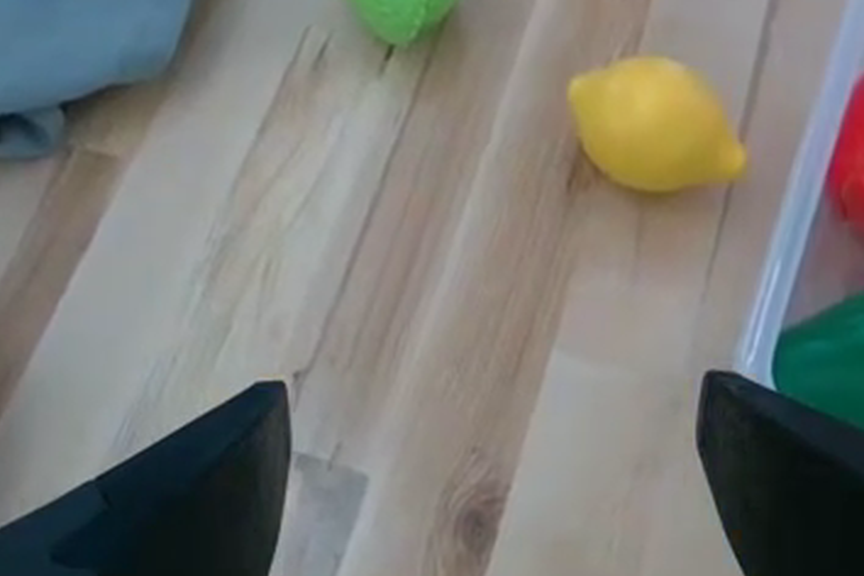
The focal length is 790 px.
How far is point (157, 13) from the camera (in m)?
0.296
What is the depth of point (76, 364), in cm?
27.7
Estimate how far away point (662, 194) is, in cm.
28.1
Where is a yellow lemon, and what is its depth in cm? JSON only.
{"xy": [657, 135], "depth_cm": 25.0}
